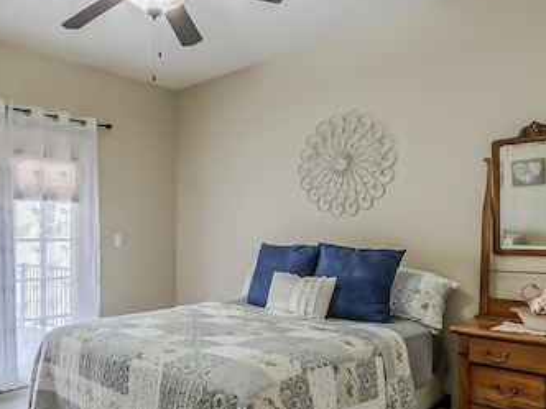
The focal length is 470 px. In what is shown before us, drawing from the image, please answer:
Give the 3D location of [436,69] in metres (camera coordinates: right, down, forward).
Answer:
(1.00, -0.84, 3.38)

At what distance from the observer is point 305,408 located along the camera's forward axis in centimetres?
181

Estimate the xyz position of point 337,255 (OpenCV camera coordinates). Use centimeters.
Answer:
(40, 34, 320)

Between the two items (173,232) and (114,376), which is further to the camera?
(173,232)

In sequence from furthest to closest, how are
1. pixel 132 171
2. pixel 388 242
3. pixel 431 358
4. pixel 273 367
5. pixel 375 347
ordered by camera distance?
1. pixel 132 171
2. pixel 388 242
3. pixel 431 358
4. pixel 375 347
5. pixel 273 367

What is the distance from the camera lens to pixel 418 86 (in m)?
3.43

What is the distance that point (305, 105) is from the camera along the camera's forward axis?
394cm

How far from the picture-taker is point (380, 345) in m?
2.41

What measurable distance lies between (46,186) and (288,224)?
6.49ft

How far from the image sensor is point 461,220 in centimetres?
321

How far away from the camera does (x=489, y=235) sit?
9.98 ft

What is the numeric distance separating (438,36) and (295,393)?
255 centimetres

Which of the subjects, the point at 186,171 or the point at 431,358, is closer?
the point at 431,358

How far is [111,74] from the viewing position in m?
4.22

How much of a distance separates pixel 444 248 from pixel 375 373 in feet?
4.08

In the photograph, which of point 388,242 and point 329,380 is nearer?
point 329,380

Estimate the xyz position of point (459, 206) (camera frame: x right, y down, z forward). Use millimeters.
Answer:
(1121, 27, 3226)

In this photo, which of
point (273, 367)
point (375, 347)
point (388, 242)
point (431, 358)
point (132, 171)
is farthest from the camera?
point (132, 171)

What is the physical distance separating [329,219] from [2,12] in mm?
2719

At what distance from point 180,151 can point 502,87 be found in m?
2.79

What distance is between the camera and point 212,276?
4450 mm

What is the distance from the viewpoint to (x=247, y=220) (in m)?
4.22

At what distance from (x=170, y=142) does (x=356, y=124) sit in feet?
6.43
